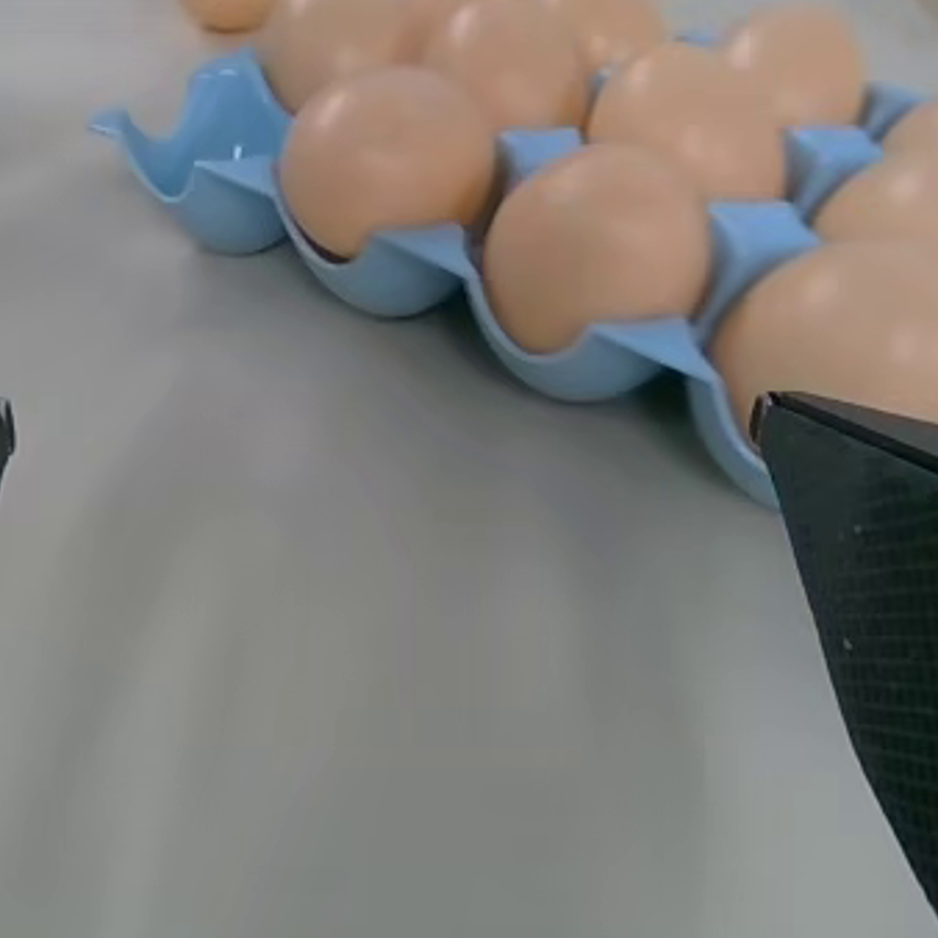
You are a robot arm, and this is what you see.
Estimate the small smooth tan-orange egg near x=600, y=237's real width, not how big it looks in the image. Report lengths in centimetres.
4.4 cm

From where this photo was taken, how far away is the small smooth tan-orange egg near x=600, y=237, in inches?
8.1 in

